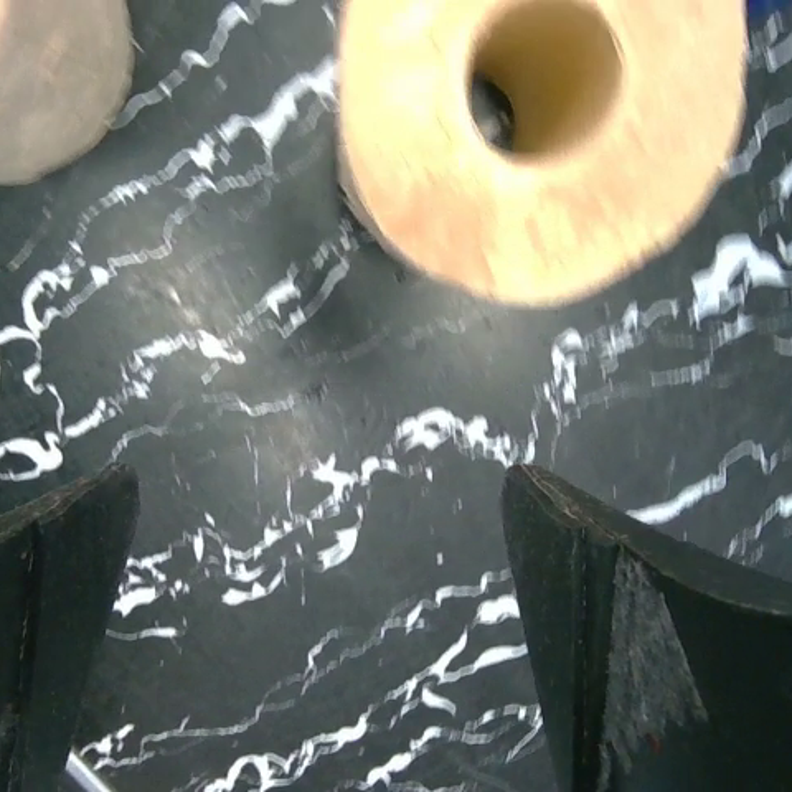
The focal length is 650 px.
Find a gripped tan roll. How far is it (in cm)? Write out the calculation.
Location: (626, 94)
Edge pixels: (340, 152), (730, 152)
Apparent span = 730 - 340 = 390 px
Real span ≈ 10.3 cm
Distance = focal length * real span / apparent span = 650 * 10.3 / 390 = 17.2 cm
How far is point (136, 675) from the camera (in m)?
0.345
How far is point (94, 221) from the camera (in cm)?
27.6
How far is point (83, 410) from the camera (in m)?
0.301
